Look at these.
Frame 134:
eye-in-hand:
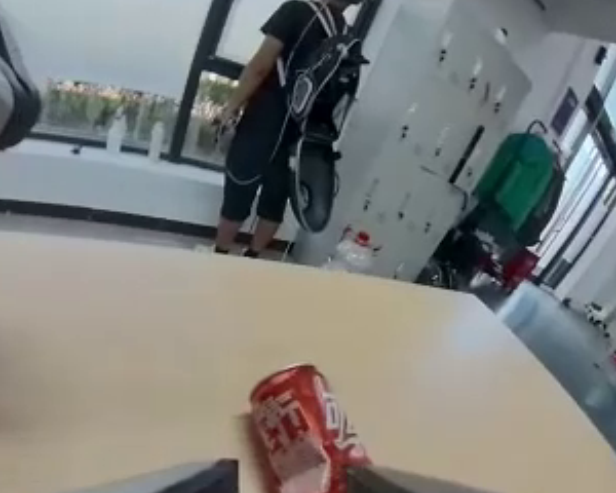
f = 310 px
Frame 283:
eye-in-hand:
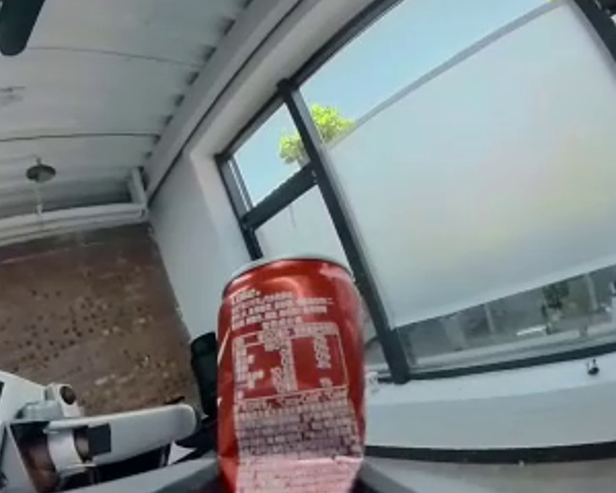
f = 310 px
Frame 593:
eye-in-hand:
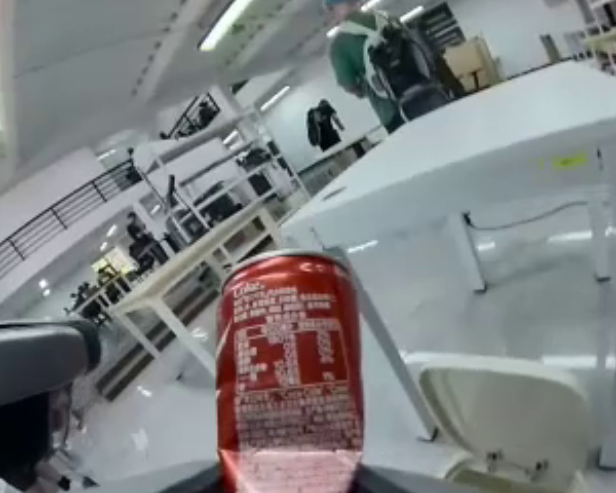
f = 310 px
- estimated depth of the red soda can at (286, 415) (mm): 80
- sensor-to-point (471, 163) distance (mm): 356
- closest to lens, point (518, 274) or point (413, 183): point (413, 183)
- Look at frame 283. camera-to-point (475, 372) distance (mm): 1458
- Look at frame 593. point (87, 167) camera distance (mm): 6099
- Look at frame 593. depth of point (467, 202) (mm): 383
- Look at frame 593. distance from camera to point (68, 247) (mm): 5509
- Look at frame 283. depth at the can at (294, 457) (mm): 77
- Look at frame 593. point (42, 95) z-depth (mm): 2316
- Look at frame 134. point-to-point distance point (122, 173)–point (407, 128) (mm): 1478
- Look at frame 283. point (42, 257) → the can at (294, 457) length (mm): 3169
